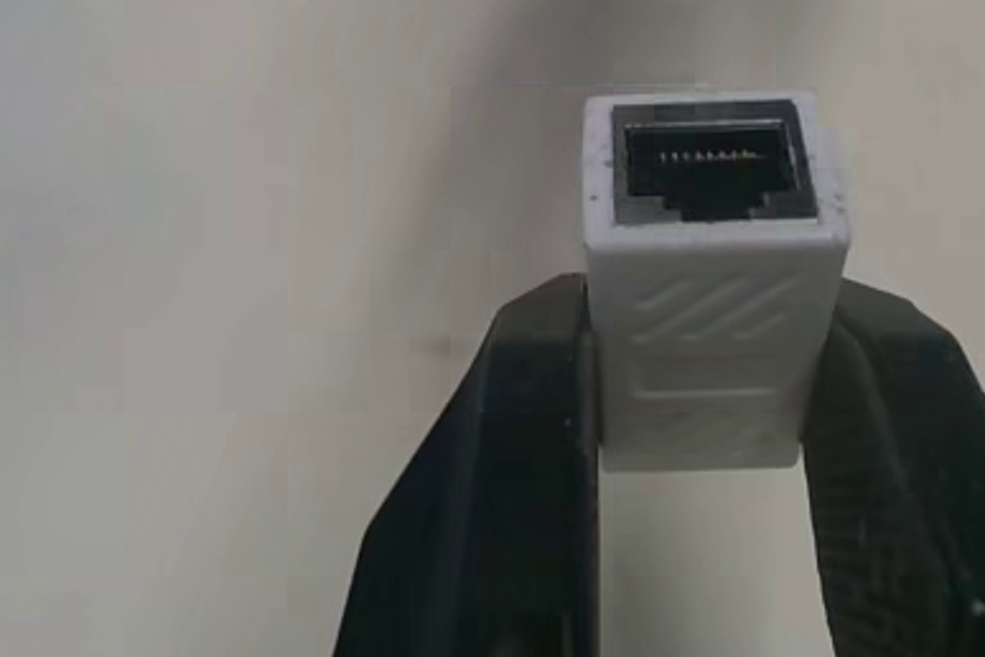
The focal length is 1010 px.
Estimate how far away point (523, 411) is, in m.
0.071
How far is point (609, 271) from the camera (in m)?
0.079
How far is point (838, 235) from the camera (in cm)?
7.7
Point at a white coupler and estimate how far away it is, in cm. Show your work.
Position in the image: (711, 266)
Endpoints: (589, 281), (841, 281)
Size in pixels = 841 − 589 = 252 px
Physical size ≈ 2.0 cm
Distance from the camera = focal length × physical size / size in pixels = 1010 × 2.0 / 252 = 8.0 cm
